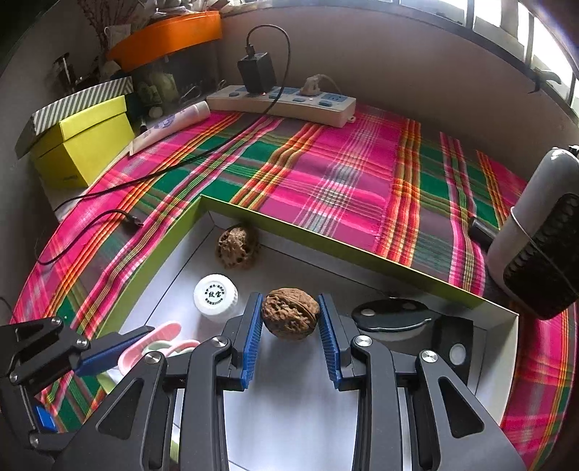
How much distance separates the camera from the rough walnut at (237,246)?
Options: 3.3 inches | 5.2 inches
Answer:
5.2 inches
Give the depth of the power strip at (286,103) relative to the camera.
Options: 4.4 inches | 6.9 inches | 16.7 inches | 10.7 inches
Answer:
10.7 inches
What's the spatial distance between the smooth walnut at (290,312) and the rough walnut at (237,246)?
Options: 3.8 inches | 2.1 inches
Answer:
2.1 inches
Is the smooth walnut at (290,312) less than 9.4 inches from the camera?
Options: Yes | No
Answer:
Yes
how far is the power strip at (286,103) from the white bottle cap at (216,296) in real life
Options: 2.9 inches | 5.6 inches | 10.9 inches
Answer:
10.9 inches
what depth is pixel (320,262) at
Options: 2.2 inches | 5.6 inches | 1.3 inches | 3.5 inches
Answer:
5.6 inches
